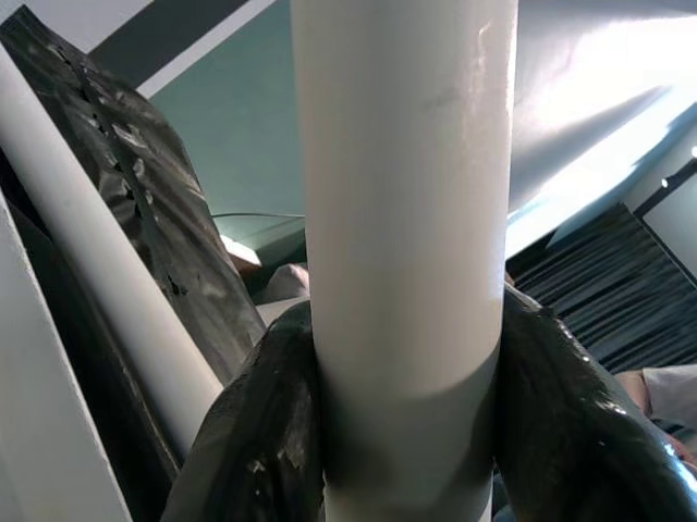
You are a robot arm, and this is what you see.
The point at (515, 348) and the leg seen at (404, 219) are 0.028 m apart.
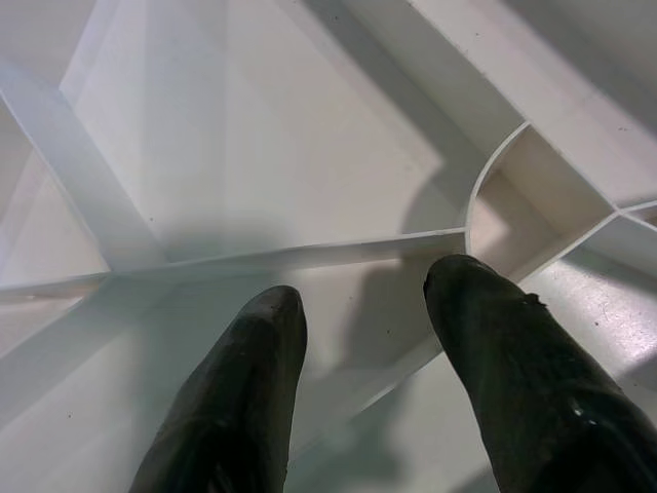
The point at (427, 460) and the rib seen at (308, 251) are 0.072 m apart.
